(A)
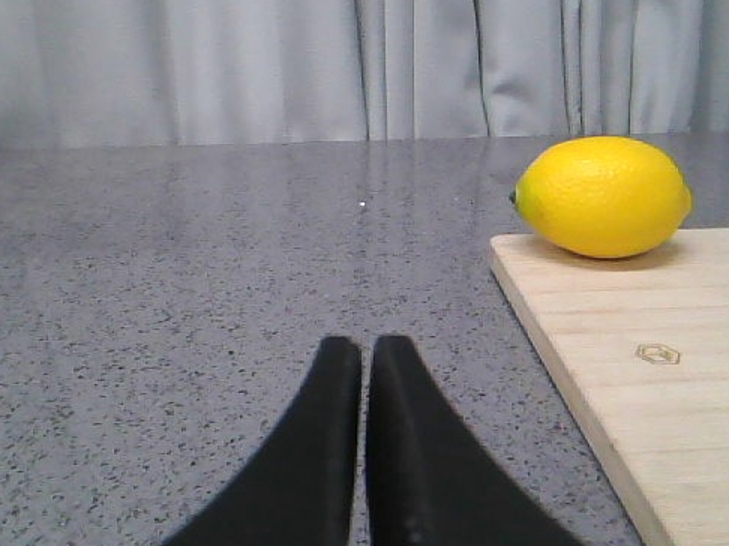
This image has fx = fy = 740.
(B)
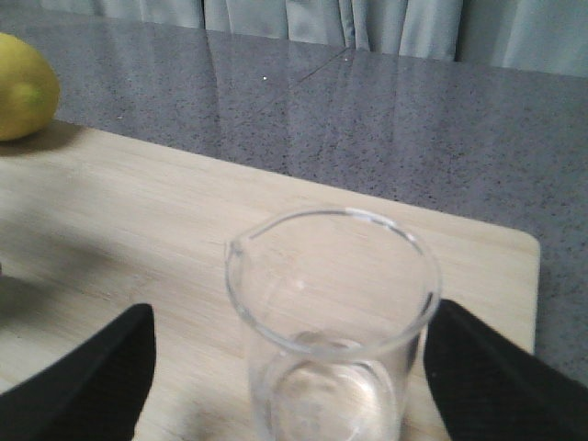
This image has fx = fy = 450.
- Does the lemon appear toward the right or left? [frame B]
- left
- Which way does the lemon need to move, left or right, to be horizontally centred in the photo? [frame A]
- left
